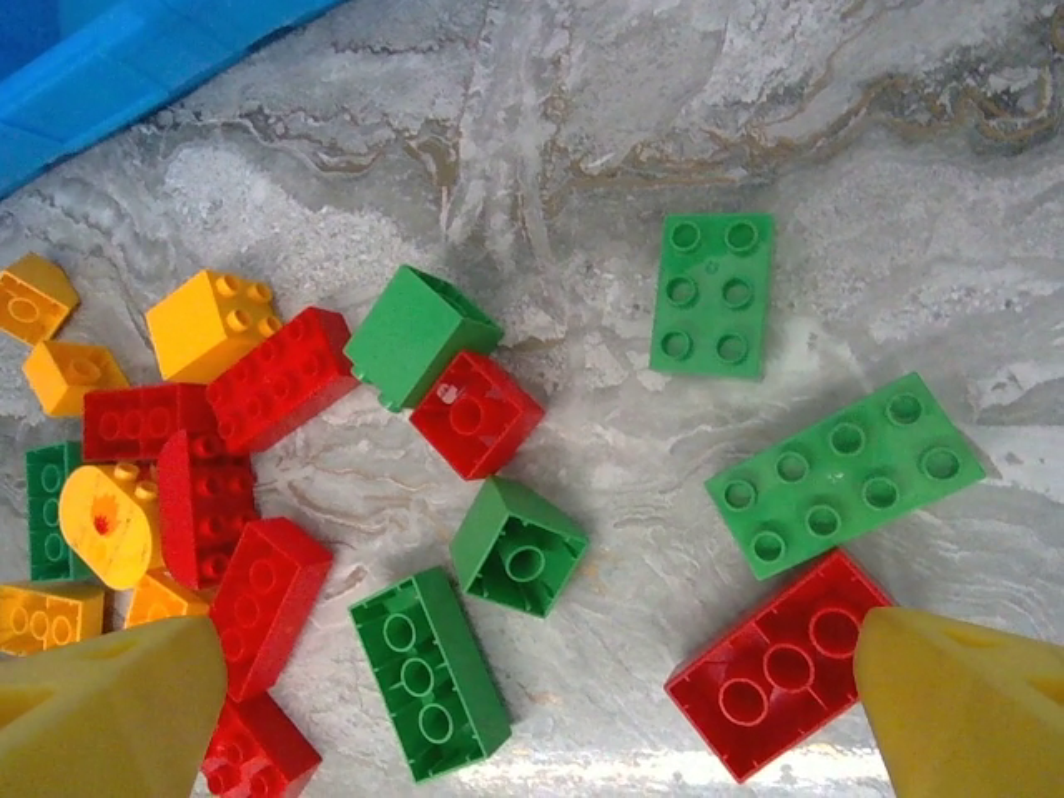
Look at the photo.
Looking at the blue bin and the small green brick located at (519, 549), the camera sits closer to the small green brick.
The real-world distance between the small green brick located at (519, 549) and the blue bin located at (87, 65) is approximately ten inches.
